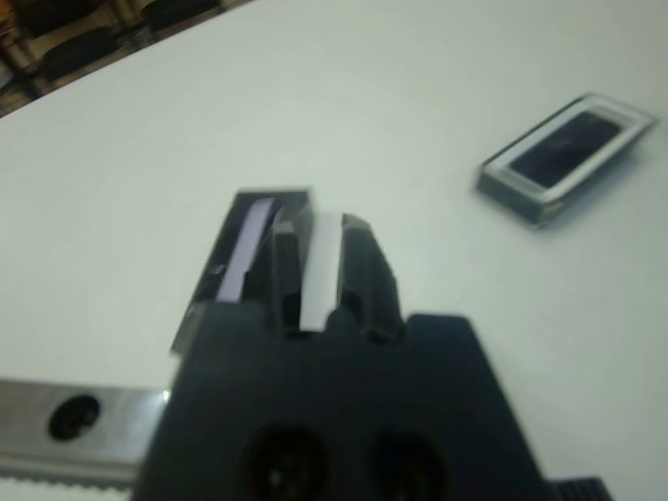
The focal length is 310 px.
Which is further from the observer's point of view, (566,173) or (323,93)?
(323,93)

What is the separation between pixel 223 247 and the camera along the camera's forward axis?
0.601 feet

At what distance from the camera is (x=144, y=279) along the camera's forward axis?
0.215m

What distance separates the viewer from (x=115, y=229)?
25.0cm

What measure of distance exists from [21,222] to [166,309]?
20.6cm

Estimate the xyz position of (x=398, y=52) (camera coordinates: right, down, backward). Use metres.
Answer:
(0.085, -0.205, -0.316)

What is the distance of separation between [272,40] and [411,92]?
22.8 cm

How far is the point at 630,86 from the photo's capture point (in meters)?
0.225

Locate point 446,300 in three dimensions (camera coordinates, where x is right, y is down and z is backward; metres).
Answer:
(0.070, 0.026, -0.166)

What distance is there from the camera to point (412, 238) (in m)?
0.192

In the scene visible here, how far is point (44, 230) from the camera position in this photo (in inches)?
10.50

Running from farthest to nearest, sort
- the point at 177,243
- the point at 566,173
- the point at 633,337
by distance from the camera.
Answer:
the point at 177,243 > the point at 566,173 > the point at 633,337

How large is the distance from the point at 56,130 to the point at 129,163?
0.559 ft

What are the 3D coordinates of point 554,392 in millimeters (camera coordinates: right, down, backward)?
(104, 62, -133)

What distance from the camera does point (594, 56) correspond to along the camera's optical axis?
25.3 centimetres

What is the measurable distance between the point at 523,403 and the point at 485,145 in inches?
6.75

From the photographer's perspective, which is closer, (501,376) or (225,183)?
(501,376)

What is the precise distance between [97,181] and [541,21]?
466 millimetres

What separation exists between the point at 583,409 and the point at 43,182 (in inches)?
18.02

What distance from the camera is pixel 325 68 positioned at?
328 millimetres

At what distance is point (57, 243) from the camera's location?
25.3 centimetres

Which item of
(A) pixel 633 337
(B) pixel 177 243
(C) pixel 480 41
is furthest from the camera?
(C) pixel 480 41

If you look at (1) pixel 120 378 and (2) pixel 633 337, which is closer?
(2) pixel 633 337
